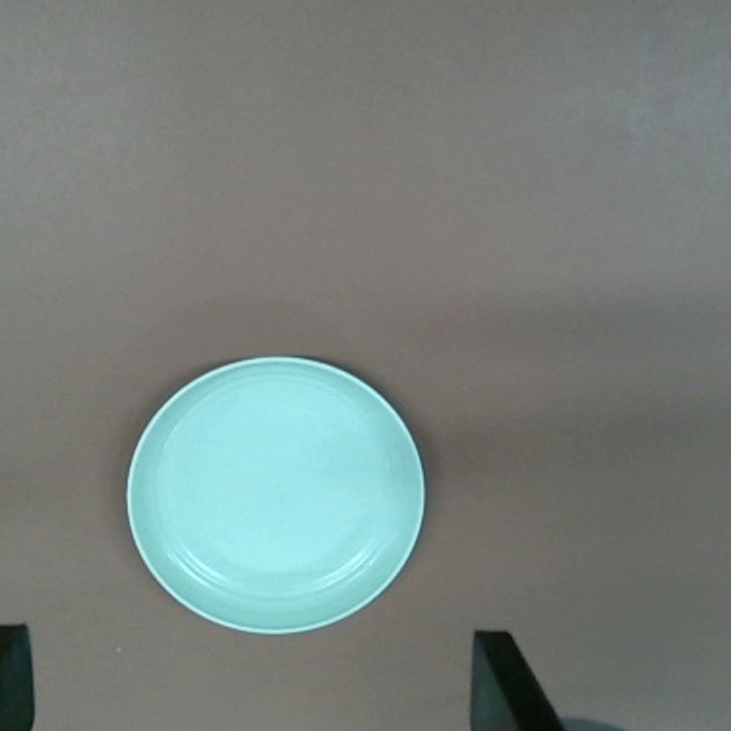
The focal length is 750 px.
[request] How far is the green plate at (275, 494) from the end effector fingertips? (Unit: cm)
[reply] 35.8 centimeters
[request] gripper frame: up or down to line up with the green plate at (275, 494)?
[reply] down
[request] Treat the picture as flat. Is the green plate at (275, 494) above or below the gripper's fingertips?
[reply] above
